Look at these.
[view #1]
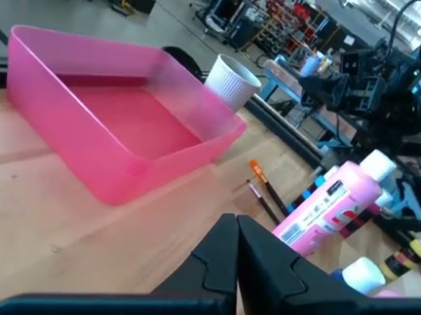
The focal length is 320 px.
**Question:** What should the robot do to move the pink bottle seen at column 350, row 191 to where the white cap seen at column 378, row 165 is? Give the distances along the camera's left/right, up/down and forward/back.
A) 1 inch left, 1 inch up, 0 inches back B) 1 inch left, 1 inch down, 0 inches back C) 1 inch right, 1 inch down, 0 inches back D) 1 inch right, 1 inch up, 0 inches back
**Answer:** D)

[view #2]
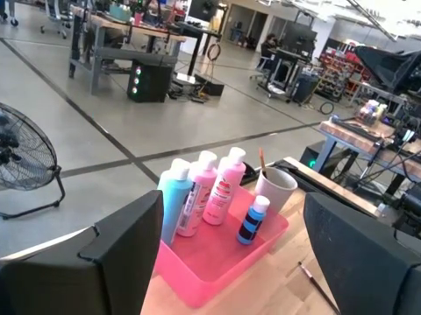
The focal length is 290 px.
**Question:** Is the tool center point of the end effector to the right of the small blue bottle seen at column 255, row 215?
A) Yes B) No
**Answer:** B)

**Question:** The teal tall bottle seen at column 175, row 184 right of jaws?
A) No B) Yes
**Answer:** A)

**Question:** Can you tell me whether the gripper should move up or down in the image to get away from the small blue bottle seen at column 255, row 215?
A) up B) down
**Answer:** A)

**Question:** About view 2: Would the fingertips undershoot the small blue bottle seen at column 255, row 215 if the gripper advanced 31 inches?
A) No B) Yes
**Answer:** A)

